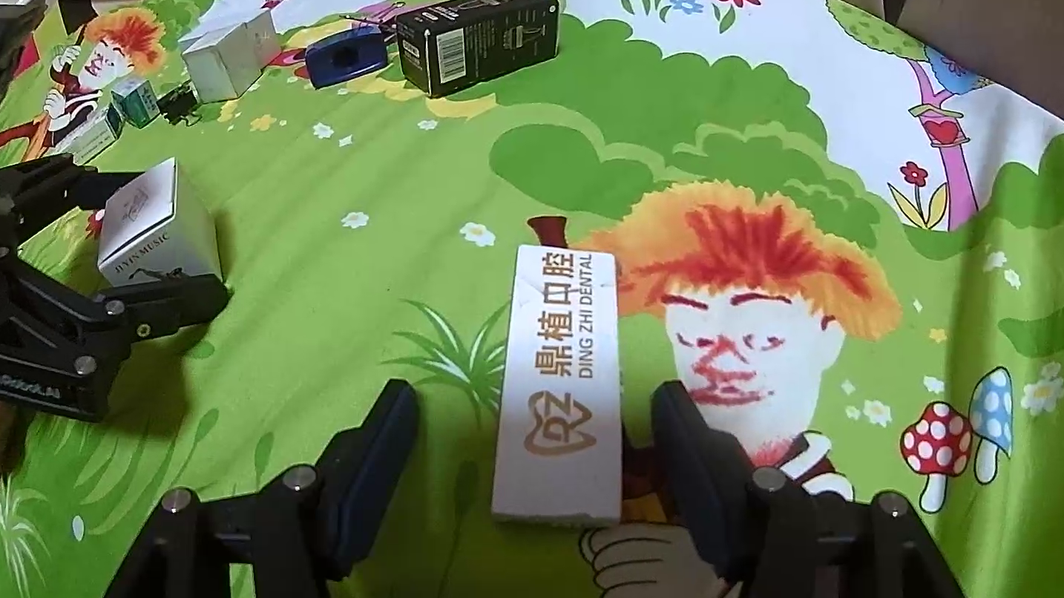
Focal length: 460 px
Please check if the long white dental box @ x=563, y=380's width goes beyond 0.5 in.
Yes.
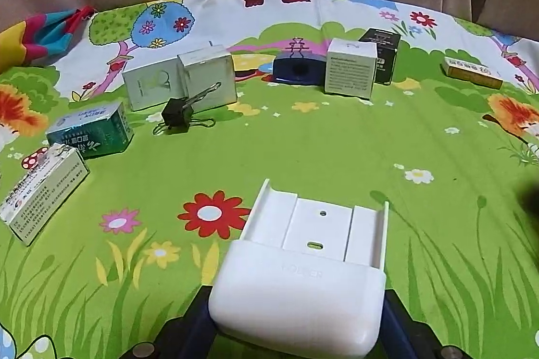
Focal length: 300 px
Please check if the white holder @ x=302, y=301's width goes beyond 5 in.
No.
